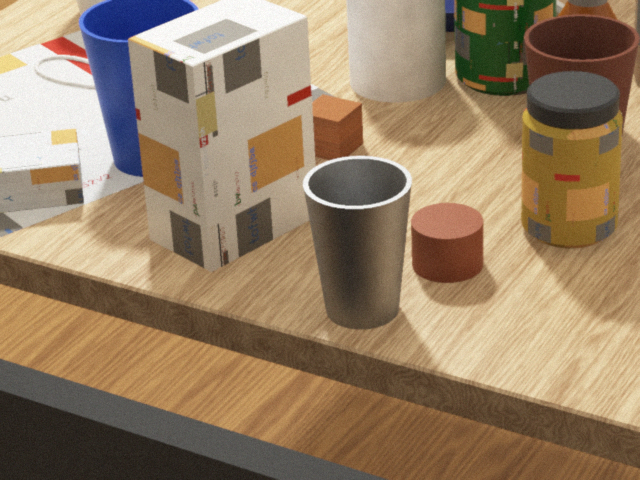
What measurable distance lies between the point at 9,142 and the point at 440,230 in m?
0.342

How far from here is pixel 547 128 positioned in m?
1.163

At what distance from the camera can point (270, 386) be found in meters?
2.152

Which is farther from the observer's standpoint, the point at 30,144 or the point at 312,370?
the point at 30,144

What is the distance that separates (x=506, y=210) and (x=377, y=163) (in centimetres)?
15.9

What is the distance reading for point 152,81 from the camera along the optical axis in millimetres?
1160

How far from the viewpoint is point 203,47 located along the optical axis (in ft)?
3.751

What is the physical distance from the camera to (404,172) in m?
1.111

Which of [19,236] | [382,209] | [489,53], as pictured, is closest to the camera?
[382,209]

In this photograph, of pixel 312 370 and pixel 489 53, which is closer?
pixel 312 370

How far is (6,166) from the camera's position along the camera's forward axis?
50.09 inches

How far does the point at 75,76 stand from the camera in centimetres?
147.6

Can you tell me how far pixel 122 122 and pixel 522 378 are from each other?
382mm

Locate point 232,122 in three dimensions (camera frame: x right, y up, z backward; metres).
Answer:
(-0.057, 0.077, -1.163)

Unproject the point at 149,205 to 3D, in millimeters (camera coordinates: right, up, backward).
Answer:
(-117, 24, -1222)

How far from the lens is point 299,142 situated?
121.6 centimetres

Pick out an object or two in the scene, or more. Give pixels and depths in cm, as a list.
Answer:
- jar (571, 159): 116.3 cm
- cylinder (447, 242): 115.8 cm

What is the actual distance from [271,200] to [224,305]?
3.64 inches
